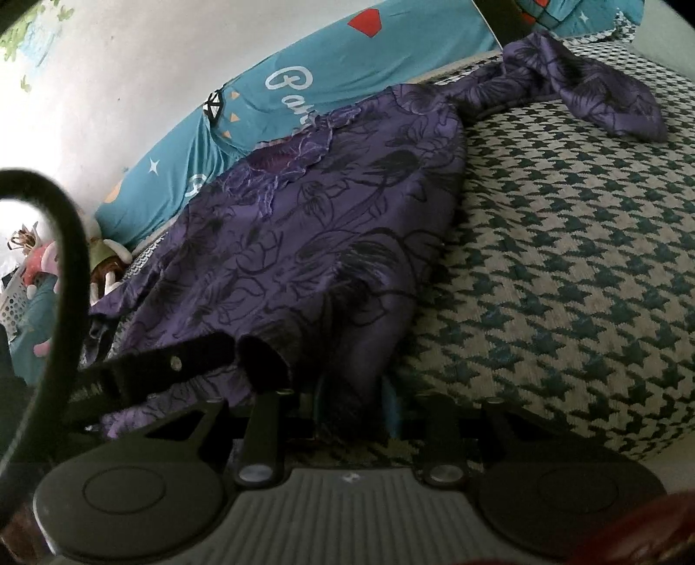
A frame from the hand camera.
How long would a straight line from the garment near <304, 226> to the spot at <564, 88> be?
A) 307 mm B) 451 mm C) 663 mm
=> A
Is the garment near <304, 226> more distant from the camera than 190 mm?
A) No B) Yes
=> B
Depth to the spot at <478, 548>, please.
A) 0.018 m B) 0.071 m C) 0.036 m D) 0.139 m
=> C
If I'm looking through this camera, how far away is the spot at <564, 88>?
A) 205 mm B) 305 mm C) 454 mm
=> A
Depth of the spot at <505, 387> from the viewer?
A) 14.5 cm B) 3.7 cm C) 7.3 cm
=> A
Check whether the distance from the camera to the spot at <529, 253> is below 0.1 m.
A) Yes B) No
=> B
